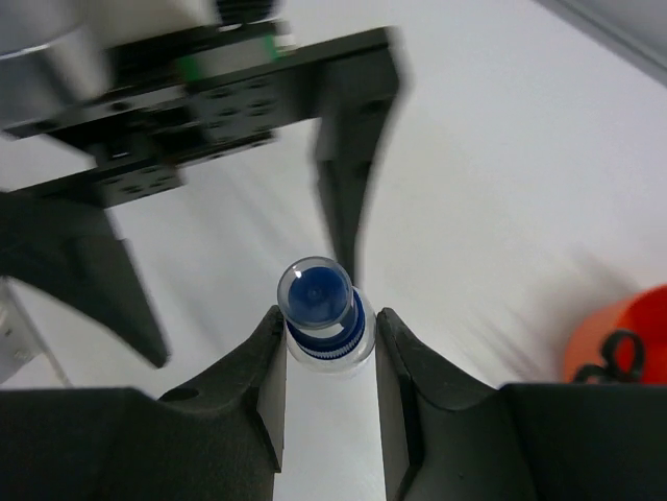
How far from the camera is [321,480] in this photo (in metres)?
0.362

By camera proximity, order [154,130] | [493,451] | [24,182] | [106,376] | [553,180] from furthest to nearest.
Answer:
[24,182] > [553,180] > [106,376] > [154,130] > [493,451]

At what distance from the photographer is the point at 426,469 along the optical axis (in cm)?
6.9

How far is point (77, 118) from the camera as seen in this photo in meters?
0.108

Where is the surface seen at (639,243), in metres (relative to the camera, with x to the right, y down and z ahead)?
(0.300, -0.010, 0.405)

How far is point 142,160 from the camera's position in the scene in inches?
5.73

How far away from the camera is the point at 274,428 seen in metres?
0.108

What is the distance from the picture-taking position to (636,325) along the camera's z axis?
1.097 feet

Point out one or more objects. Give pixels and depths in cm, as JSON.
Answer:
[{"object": "small blue-capped bottle", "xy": [316, 299], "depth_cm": 9.9}, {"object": "orange tub", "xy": [589, 337], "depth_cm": 33.3}]

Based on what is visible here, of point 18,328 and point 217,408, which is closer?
point 217,408

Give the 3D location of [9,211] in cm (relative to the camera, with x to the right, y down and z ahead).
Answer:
(-9.6, -1.2, 11.8)

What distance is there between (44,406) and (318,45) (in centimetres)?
10.1

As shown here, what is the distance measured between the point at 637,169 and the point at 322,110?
0.439 m

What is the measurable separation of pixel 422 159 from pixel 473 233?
0.329 ft

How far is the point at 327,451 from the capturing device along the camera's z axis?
36.9 centimetres

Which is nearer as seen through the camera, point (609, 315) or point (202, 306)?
point (609, 315)

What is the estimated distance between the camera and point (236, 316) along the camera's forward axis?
414mm

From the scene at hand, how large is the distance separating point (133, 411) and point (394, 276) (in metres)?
0.382
